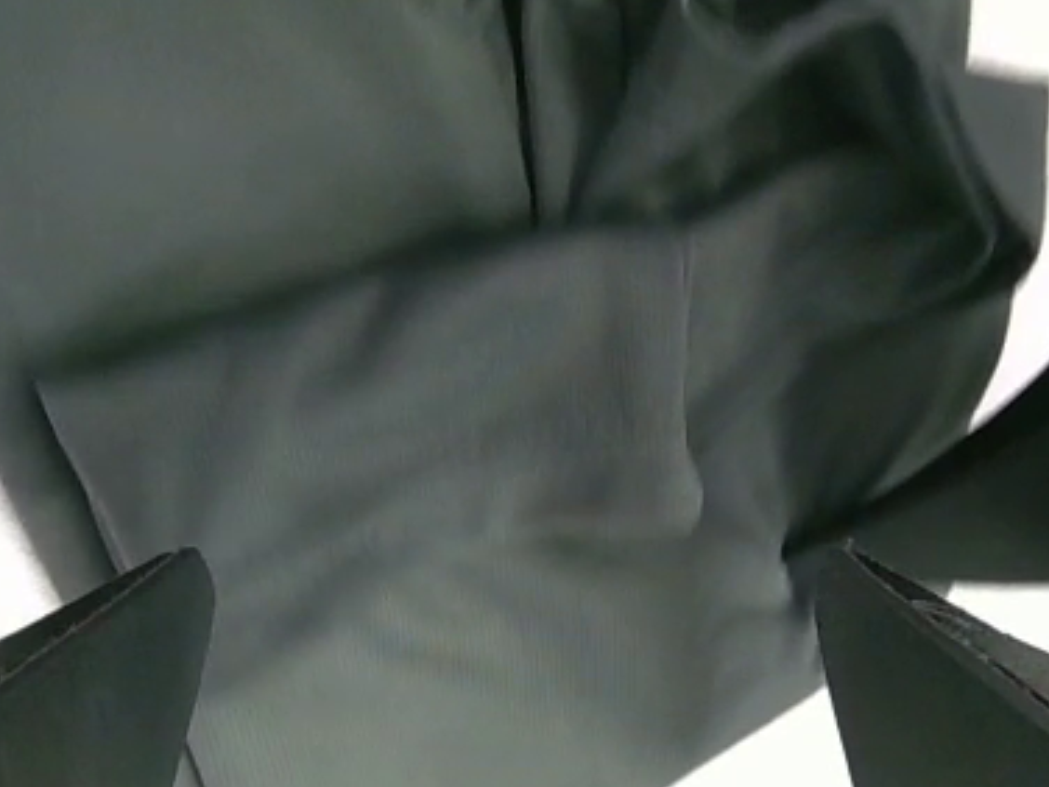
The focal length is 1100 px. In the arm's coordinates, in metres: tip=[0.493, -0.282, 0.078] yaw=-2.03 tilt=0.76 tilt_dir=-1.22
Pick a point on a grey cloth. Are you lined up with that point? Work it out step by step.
Grey cloth: pixel (152, 82)
Where the gripper would land if it went straight down: (359, 471)
Offset right in the image ≈ -0.027 m
Offset up in the image ≈ 0.064 m
Image right, in the arm's axes = (cos(yaw), sin(yaw)) = (cos(-2.03), sin(-2.03)) = (-0.443, -0.896)
Image up, in the arm's axes = (-sin(yaw), cos(yaw)) = (0.896, -0.443)
Move = offset right × image right + offset up × image up = -0.027 × (-0.443, -0.896) + 0.064 × (0.896, -0.443) = (0.069, -0.004) m
New position = tip + move = (0.493, -0.282) + (0.069, -0.004) = (0.562, -0.286) m
Length of the move = √(0.069² + (-0.004)²) = 0.069 m
Lined up (within 0.02 m)? 0.069 ≥ 0.02, so no
